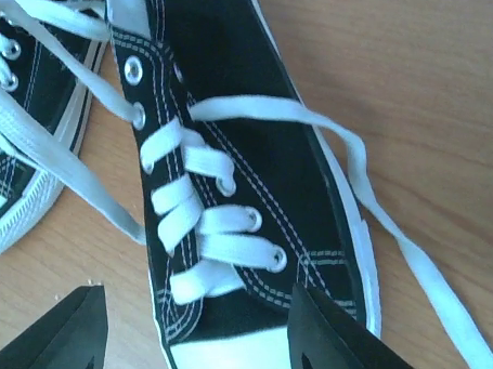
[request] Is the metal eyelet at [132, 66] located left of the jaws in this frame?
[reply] Yes.
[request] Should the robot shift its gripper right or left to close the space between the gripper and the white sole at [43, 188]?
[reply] left
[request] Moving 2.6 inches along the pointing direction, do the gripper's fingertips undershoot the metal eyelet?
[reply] Yes.
